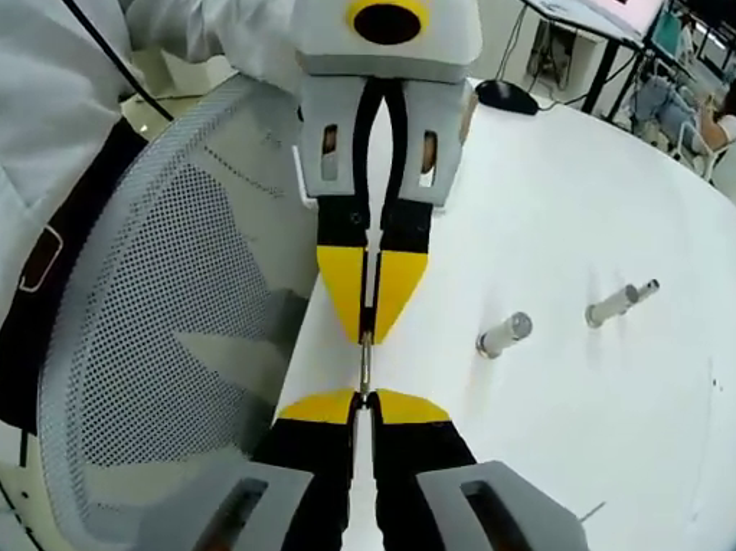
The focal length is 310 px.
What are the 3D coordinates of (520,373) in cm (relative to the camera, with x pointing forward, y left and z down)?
(23.5, -13.4, 8.7)

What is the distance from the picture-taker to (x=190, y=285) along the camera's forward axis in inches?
8.28

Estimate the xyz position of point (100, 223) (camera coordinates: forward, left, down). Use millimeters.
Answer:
(137, 170, -31)

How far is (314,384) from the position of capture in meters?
0.236

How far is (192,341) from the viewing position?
0.211m

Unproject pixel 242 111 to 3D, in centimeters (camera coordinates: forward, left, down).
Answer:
(21.4, 10.4, -13.8)

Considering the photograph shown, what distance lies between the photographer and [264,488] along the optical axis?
0.053m

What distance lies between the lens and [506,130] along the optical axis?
0.369 m

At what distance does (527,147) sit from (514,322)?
29.0 centimetres

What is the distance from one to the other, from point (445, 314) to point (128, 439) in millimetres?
275

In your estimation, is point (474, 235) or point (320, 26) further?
point (474, 235)

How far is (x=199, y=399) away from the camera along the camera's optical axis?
8.19 inches

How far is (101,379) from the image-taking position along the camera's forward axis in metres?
0.132

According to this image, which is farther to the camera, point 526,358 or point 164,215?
point 526,358

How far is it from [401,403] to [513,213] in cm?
27.7

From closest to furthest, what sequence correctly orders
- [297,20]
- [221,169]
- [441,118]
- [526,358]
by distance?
[297,20] < [441,118] < [221,169] < [526,358]

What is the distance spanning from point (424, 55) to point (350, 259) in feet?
0.299

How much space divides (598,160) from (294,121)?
0.444 m

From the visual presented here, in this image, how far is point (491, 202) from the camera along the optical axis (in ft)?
1.025

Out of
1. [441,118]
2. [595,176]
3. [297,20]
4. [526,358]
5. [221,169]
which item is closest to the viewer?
[297,20]

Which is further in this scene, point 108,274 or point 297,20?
point 108,274

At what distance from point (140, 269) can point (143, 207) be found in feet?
0.142

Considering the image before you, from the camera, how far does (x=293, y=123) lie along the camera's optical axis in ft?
0.903
